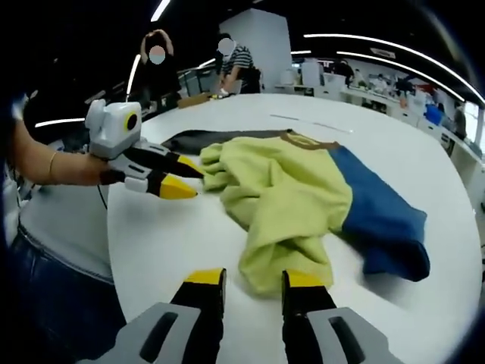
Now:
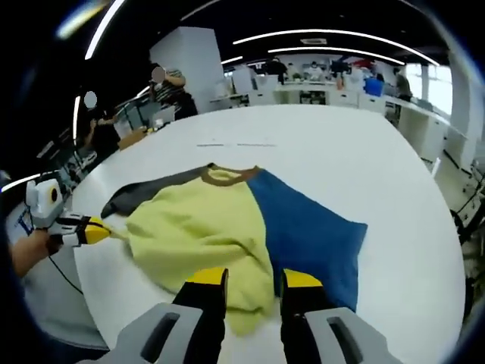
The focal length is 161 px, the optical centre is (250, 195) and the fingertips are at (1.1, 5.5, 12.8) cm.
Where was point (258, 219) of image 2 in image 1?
[341, 183]
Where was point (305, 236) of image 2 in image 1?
[383, 206]
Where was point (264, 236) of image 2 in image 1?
[350, 197]
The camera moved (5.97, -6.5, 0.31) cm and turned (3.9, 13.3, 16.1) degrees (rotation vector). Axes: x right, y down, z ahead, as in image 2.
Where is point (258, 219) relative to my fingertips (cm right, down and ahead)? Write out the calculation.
Match in image 1: (341, 183)
Lens distortion: too large to triangulate
Depth by eye ~ 21.8 cm
Right of the camera = (x - centre x) * depth / focal length = (258 - 250) * 21.8 / 161 = 1.1 cm
Down from the camera = (y - centre y) * depth / focal length = (219 - 195) * 21.8 / 161 = 3.2 cm
From the fingertips = (right, down, depth) - fingertips = (1.1, 3.2, 21.8) - (1.1, 5.5, 12.8) = (0.0, -2.3, 9.0) cm
Between the fingers? no
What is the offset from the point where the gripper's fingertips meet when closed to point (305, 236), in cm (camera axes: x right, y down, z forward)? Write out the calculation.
Match in image 1: (383, 206)
Lens distortion: too large to triangulate
Depth by eye ~ 17.9 cm
Right of the camera ~ 6.5 cm
Down from the camera ~ 4.9 cm
From the fingertips = (right, down, depth) - fingertips = (6.5, 4.9, 17.9) - (1.1, 5.5, 12.8) = (5.4, -0.6, 5.1) cm
Between the fingers? no
